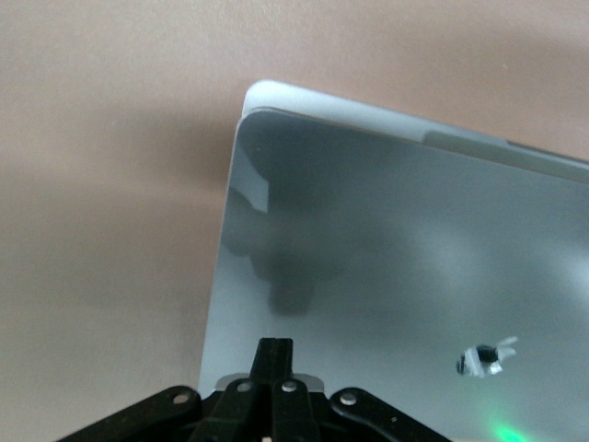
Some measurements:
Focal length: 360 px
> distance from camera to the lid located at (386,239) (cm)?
Maybe 18.6 cm.
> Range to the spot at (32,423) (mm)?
225 mm.
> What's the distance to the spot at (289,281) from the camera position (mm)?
It's roughly 191 mm from the lens.
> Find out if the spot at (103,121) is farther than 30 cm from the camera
no
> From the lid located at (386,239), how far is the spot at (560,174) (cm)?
9.4 cm or so.
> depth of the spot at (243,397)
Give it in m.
That's 0.112 m.
